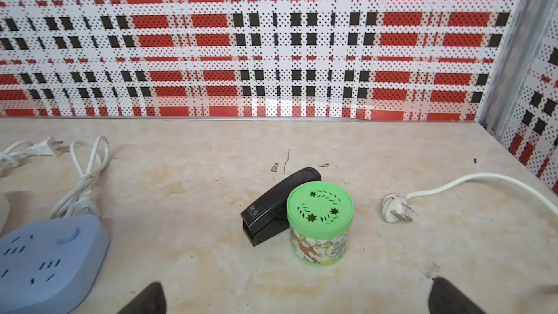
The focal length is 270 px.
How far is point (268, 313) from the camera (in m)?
0.235
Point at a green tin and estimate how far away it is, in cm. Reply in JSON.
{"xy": [320, 218], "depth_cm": 25.8}
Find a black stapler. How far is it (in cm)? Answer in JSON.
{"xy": [270, 210], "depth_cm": 28.6}
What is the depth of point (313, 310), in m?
0.237
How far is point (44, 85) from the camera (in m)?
0.585
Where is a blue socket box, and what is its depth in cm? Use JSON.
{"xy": [27, 271], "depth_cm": 24.1}
